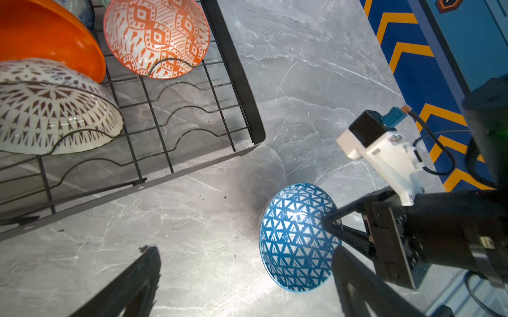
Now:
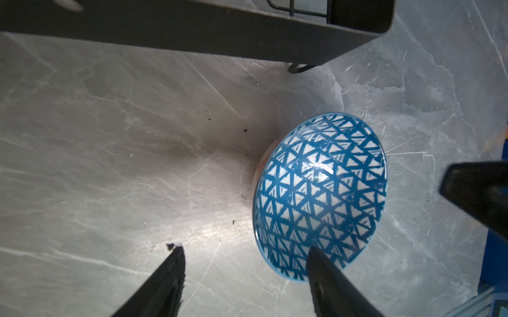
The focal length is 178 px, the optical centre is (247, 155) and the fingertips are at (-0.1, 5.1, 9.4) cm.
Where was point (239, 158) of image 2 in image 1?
[226, 215]
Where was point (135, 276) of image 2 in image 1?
[184, 311]
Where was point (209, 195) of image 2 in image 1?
[215, 243]
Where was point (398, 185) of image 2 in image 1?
[344, 191]
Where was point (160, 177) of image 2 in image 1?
[185, 242]
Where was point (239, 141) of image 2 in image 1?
[223, 204]
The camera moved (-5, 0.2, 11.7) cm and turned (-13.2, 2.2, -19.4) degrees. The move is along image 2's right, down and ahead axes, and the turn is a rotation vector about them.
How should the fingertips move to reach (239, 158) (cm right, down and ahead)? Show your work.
Match in image 1: (226, 215)
Lens distortion: small, but non-square pixels can throw off triangulation
Estimated depth ~ 16.1 cm
Right of the camera = (x - centre x) * depth / focal length = (239 - 247) * 16.1 / 178 = -0.7 cm
Down from the camera = (y - centre y) * depth / focal length = (158 - 155) * 16.1 / 178 = 0.3 cm
Offset = (right, down, depth) - fingertips = (-0.7, 0.3, 16.1) - (-0.1, 5.1, 9.4) = (-0.6, -4.8, 6.7) cm
Between the fingers? no
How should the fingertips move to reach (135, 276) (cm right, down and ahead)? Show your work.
Match in image 1: (184, 311)
Lens distortion: small, but non-square pixels can throw off triangulation
Estimated depth ~ 14.6 cm
Right of the camera ~ -9.2 cm
Down from the camera ~ 9.3 cm
Offset = (right, down, depth) - fingertips = (-9.2, 9.3, 14.6) - (-0.1, 5.1, 9.4) = (-9.1, 4.2, 5.2) cm
Between the fingers? no
